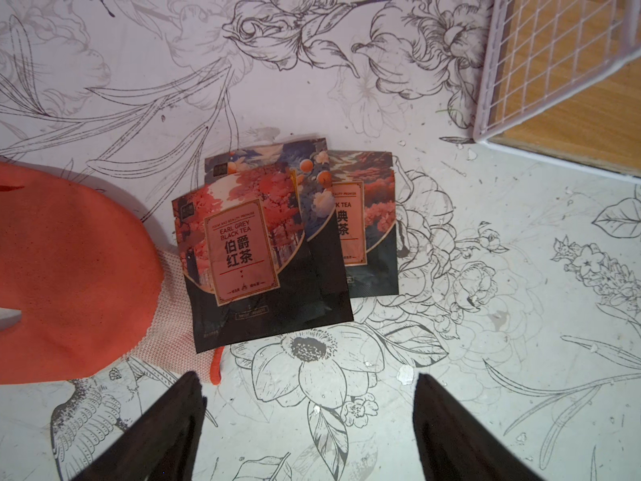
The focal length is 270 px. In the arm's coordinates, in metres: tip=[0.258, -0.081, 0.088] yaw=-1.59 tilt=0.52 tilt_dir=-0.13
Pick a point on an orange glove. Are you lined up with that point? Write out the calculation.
Orange glove: at (51, 253)
Spot straight below the gripper: (303, 335)
Error right in the picture ≈ -0.146 m
Error up in the picture ≈ 0.044 m
Picture right, in the arm's axes = (cos(yaw), sin(yaw)) = (cos(-1.59), sin(-1.59)) = (-0.019, -1.000)
Picture up, in the arm's axes = (-sin(yaw), cos(yaw)) = (1.000, -0.019)
Move = error right × picture right + error up × picture up = -0.146 × (-0.019, -1.000) + 0.044 × (1.000, -0.019) = (0.047, 0.145) m
Target = tip + move = (0.258, -0.081) + (0.047, 0.145) = (0.305, 0.064) m
Length of the move = √(0.047² + 0.145²) = 0.152 m
Lined up (within 0.02 m)? 0.152 ≥ 0.02, so no
